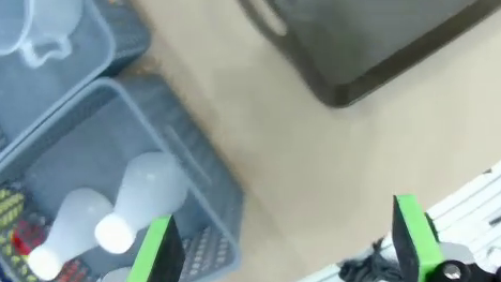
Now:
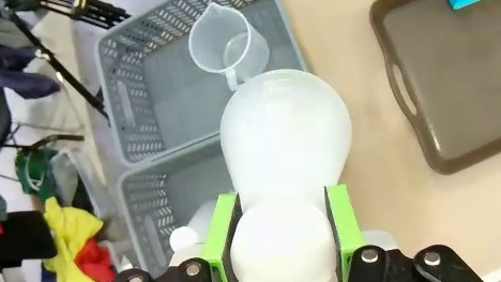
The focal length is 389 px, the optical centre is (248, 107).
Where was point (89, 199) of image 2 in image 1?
hidden
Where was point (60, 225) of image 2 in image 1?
out of view
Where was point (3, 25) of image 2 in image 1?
out of view
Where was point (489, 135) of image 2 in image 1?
[393, 42]
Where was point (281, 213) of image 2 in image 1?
out of view
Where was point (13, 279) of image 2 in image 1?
out of view
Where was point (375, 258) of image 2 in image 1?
on the gripper
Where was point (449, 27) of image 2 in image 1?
out of view
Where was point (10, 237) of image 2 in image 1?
out of view
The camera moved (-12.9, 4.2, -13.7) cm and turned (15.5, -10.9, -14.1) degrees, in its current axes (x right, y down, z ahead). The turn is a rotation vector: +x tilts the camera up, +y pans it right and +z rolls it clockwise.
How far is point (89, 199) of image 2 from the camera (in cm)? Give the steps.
Match in image 1: hidden, so can't triangulate
Depth by eye ≈ 162.9 cm
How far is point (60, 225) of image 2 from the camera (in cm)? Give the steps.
Match in image 1: out of view, so can't triangulate
Depth by eye ≈ 153.2 cm
